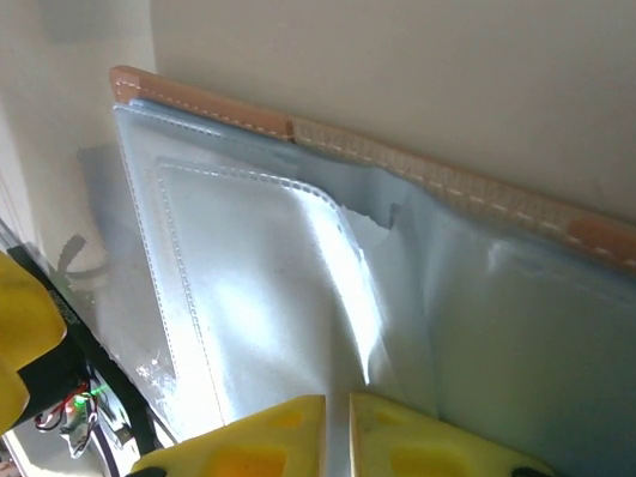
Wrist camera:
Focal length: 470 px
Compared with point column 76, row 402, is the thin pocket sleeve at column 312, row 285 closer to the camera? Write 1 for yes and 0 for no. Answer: 1
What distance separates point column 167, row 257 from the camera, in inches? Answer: 5.4 inches
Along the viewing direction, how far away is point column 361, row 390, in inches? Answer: 3.4 inches
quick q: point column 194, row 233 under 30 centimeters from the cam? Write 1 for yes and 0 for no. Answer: 1
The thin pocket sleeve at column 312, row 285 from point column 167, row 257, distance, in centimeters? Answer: 6.6 centimeters
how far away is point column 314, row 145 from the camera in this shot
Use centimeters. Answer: 7.4 centimeters
